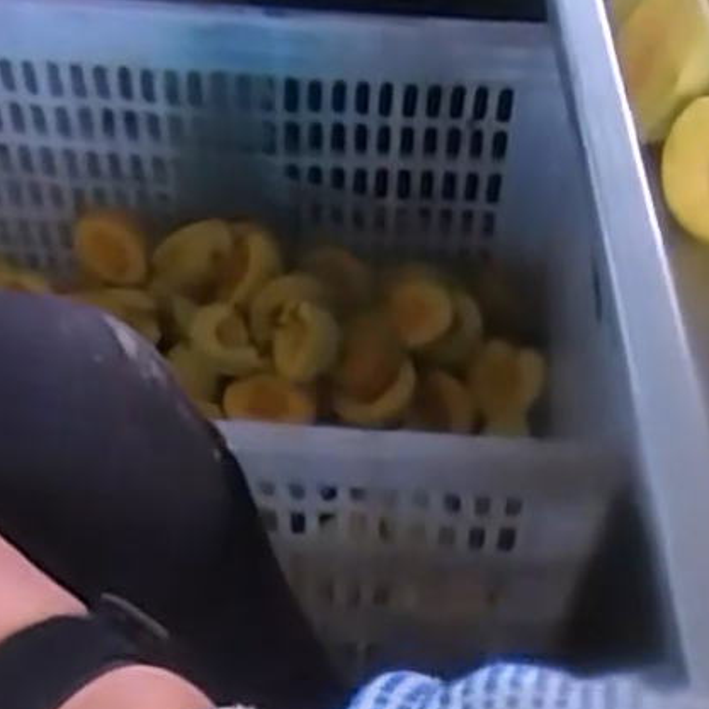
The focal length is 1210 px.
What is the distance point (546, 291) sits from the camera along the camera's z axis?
3.162 ft

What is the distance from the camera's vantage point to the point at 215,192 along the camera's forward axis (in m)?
0.94

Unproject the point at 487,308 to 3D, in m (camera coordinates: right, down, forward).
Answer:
(0.108, -0.037, 0.980)

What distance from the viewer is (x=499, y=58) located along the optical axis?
823mm

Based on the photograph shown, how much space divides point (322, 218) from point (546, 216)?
0.17 meters

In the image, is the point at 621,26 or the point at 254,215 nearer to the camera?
the point at 621,26

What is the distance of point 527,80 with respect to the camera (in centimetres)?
83.1

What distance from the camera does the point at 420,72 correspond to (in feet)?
2.74

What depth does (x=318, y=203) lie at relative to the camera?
36.78 inches

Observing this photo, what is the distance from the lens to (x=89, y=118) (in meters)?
0.89

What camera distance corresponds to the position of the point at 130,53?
84.3 centimetres

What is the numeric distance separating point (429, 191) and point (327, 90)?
0.12m

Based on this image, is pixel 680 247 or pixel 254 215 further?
pixel 254 215

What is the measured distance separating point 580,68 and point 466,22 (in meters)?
0.33

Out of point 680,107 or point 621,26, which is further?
point 621,26

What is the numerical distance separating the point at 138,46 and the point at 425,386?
0.31 metres

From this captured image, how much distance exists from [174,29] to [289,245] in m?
0.20

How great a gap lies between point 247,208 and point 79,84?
0.516ft

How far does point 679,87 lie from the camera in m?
0.51

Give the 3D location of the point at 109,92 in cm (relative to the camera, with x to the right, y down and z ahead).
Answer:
(-17.5, -18.8, 87.1)

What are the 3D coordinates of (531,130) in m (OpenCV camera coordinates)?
(0.127, -0.161, 0.868)

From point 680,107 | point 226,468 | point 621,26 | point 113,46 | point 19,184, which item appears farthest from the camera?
point 19,184

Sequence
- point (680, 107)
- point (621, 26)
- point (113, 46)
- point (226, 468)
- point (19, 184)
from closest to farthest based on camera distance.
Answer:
point (226, 468)
point (680, 107)
point (621, 26)
point (113, 46)
point (19, 184)
